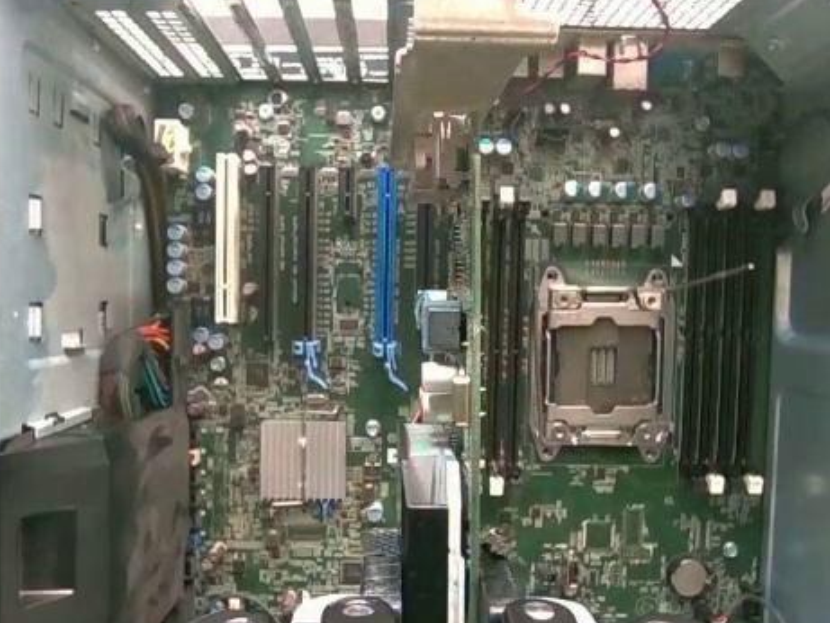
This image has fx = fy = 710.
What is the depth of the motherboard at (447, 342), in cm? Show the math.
Physical size: about 31.2 cm
Edge pixels: (175, 347), (767, 338)
Size in pixels = sqrt((767 - 175)^2 + (347 - 338)^2) = 592 px
Distance from the camera = focal length * physical size / size in pixels = 710 * 31.2 / 592 = 37.4 cm
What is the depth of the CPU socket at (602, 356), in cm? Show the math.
Physical size: about 8.4 cm
Edge pixels: (601, 444), (603, 286)
Size in pixels = sqrt((603 - 601)^2 + (444 - 286)^2) = 158 px
Distance from the camera = focal length * physical size / size in pixels = 710 * 8.4 / 158 = 37.7 cm
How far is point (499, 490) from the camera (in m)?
0.36
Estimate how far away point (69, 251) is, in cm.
28.1
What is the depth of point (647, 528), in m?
0.38
